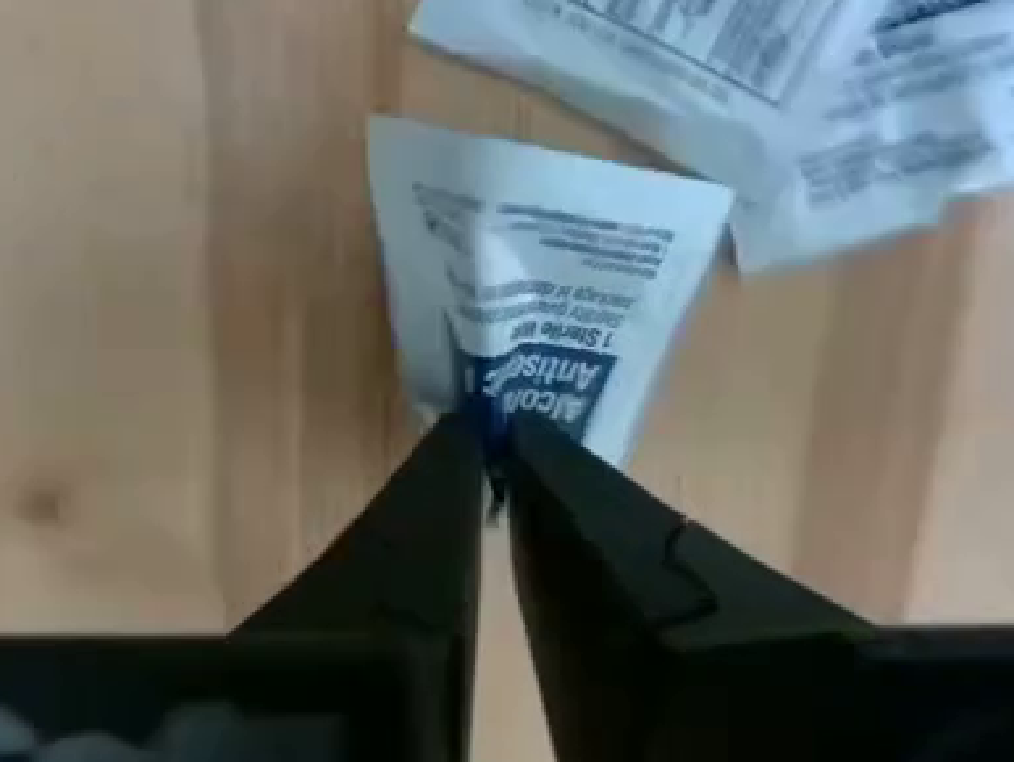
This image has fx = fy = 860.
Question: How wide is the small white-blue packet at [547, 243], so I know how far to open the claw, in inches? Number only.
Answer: 1.6

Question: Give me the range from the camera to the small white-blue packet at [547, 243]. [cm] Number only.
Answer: 11.2

